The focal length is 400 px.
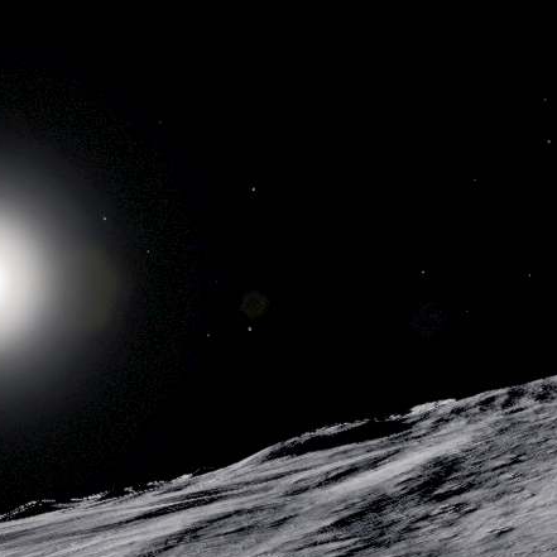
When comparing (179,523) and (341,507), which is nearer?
(341,507)

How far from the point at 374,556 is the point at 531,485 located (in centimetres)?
1104

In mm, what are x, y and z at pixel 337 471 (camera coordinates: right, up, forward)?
(7714, -24844, 48512)

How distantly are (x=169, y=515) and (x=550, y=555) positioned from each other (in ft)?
140

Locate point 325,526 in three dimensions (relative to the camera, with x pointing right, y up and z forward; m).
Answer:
(2.78, -14.46, 21.95)

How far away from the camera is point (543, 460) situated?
2371 cm

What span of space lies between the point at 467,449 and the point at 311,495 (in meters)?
15.3

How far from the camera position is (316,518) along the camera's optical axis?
81.0 feet

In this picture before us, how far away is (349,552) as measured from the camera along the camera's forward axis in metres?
16.2

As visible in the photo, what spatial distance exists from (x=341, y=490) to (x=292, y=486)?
16.3 m

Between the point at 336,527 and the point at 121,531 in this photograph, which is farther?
the point at 121,531

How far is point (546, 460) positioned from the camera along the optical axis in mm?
23560

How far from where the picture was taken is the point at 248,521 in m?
28.4

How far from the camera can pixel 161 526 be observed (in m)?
34.7

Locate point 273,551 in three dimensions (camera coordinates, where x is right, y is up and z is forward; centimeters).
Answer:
(-17, -1374, 1916)

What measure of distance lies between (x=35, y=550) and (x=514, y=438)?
4517 centimetres

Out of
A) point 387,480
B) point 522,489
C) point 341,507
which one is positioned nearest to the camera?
point 522,489

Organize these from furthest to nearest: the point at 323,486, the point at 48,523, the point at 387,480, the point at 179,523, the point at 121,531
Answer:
the point at 48,523 → the point at 323,486 → the point at 121,531 → the point at 179,523 → the point at 387,480

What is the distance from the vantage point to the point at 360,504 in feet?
83.1

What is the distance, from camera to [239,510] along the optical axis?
34.5 metres

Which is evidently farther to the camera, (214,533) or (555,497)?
(214,533)

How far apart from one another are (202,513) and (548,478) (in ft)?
99.4

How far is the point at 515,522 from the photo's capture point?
1473cm
